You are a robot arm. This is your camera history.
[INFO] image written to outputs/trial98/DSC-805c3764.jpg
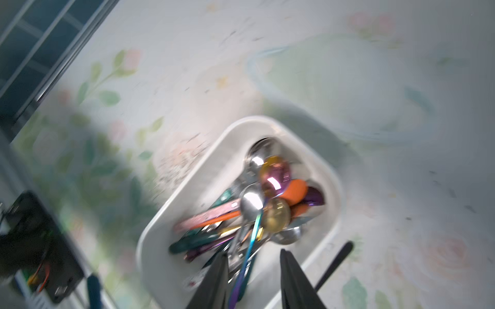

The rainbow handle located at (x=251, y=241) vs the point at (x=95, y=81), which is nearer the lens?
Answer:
rainbow handle located at (x=251, y=241)
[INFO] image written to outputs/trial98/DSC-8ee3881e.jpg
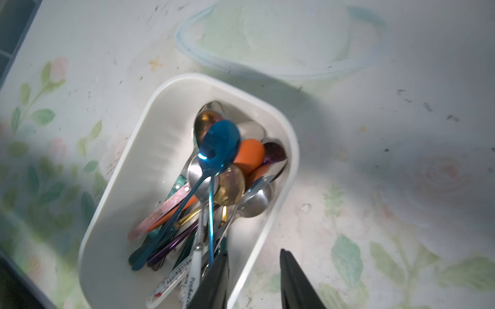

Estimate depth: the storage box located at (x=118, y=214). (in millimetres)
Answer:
199
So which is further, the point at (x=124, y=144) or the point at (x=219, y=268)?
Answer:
point at (x=124, y=144)
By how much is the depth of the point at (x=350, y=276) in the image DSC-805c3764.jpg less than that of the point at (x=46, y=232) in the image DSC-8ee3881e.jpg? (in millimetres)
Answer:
47
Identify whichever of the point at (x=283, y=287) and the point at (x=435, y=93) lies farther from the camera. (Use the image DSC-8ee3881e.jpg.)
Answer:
point at (x=435, y=93)
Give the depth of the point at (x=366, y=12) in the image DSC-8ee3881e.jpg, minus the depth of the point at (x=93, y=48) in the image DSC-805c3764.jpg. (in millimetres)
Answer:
-147
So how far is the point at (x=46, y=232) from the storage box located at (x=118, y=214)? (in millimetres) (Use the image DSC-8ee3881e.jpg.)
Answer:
201
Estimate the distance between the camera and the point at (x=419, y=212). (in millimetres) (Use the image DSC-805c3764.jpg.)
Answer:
227
